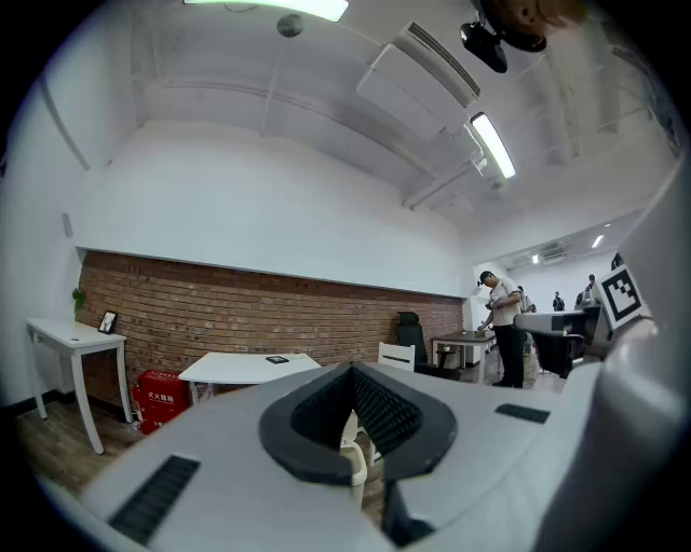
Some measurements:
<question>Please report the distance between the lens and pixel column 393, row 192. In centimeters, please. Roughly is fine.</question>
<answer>234 centimeters.</answer>
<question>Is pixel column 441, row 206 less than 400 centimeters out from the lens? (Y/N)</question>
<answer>Y.</answer>
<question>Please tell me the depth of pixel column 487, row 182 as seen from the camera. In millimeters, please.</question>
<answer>2126 millimeters.</answer>
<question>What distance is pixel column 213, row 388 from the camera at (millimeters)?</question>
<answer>903 millimeters.</answer>
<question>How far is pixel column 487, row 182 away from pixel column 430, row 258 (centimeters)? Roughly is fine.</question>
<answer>184 centimeters.</answer>
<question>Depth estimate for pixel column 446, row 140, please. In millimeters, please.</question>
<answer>1645 millimeters.</answer>
